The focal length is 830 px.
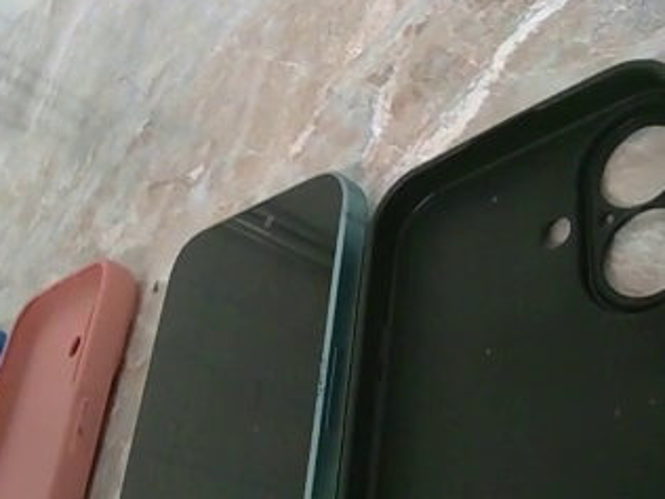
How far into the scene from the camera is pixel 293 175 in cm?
22.9

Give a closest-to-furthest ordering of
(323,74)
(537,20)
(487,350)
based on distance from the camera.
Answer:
(487,350)
(537,20)
(323,74)

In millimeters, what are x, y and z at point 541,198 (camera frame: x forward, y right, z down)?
(155, 40, -10)

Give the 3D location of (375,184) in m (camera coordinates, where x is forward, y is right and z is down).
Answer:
(0.200, 0.011, -0.016)

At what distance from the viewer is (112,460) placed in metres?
0.232

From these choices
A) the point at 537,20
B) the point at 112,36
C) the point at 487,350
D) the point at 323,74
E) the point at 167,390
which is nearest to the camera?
the point at 487,350

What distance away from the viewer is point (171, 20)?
0.358m

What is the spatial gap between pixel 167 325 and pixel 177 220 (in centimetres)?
5.4

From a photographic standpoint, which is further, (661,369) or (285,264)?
(285,264)

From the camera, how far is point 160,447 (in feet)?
0.658

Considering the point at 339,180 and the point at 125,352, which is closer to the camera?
the point at 339,180

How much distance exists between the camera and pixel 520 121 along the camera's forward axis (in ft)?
0.526

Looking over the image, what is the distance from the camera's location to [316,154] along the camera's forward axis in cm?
22.6

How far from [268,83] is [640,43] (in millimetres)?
135

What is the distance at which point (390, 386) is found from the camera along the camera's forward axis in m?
0.162

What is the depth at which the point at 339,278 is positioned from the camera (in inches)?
6.93

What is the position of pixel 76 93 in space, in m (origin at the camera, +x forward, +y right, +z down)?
(0.410, -0.123, -0.075)

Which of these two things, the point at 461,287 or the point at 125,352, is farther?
the point at 125,352

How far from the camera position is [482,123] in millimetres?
182

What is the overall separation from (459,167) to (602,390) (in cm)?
6.1

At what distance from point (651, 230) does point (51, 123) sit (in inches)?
13.61

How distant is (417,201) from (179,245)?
0.348ft
